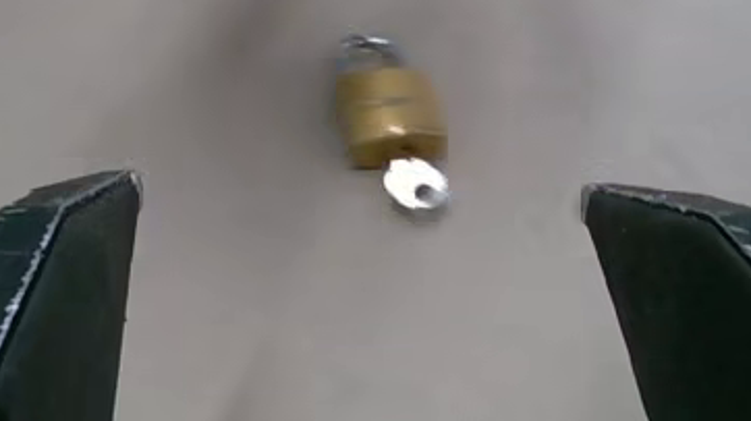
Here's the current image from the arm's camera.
Question: I'm about to grab the key. How wide is it?
Answer: roughly 0.5 inches

